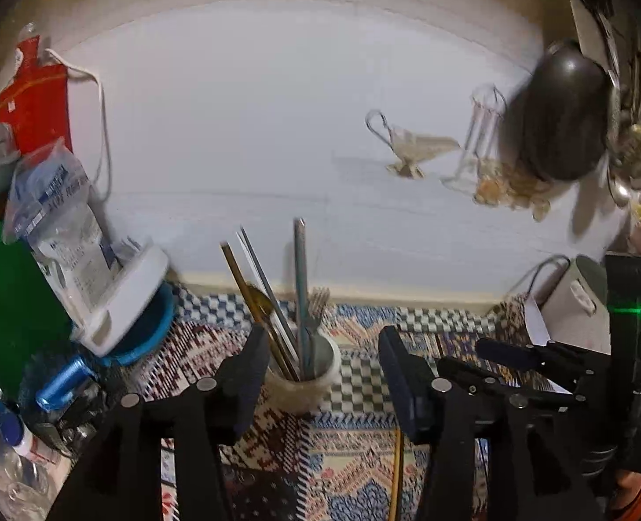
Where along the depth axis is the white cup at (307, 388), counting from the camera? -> 26 centimeters.
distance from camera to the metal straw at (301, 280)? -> 31 centimeters.
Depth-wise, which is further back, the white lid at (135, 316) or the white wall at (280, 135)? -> The white wall.
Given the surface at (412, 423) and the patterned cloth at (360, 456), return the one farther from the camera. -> The patterned cloth at (360, 456).
